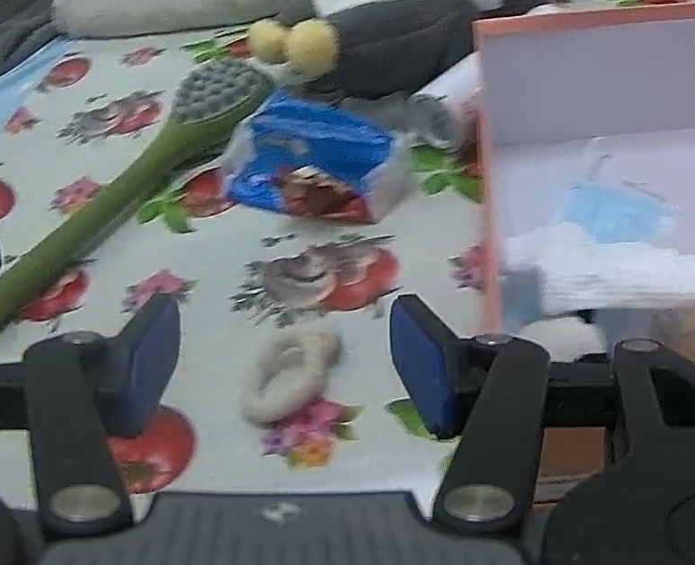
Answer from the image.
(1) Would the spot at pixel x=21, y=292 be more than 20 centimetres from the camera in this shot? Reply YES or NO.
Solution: YES.
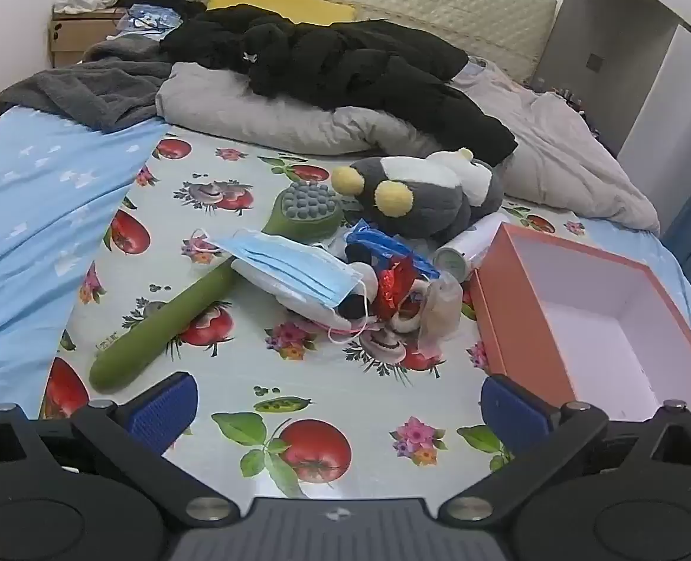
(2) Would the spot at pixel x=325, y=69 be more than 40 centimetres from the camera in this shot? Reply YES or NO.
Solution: YES.
